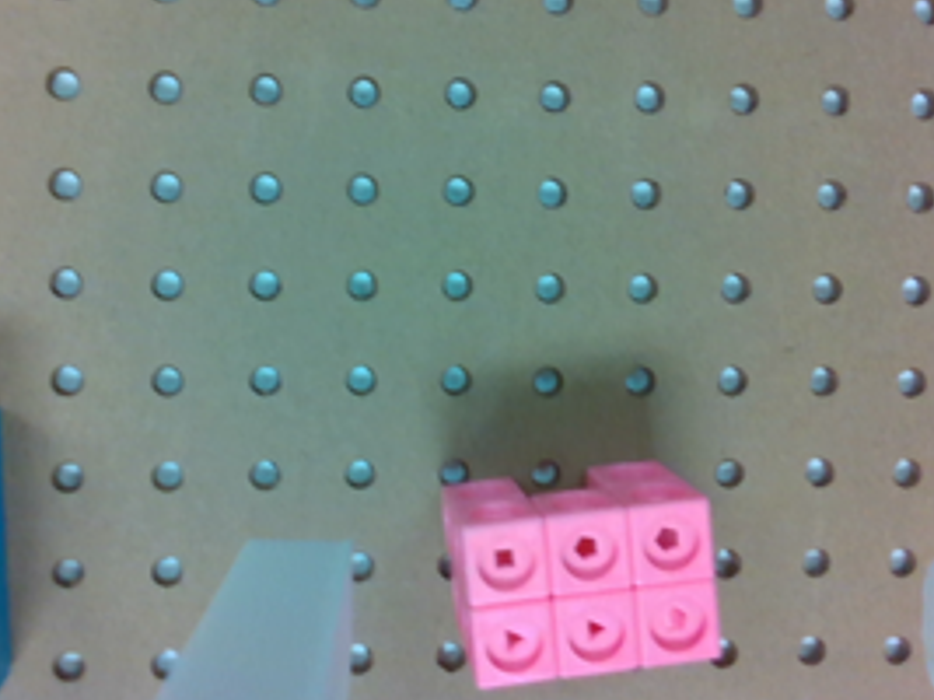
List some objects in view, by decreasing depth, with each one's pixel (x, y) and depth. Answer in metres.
1. pink toy block: [680, 624]; 0.243 m
2. pink toy block: [596, 635]; 0.239 m
3. pink toy block: [666, 516]; 0.239 m
4. pink toy block: [505, 645]; 0.238 m
5. pink toy block: [585, 530]; 0.237 m
6. pink toy block: [498, 547]; 0.236 m

